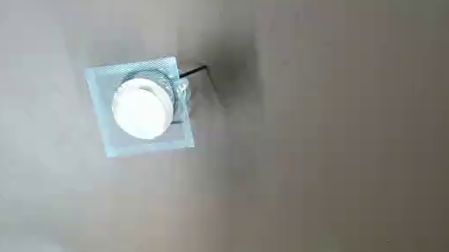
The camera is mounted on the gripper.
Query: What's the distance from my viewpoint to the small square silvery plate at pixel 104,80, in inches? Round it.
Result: 18 inches
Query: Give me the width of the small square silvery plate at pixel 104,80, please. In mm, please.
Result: 127 millimeters
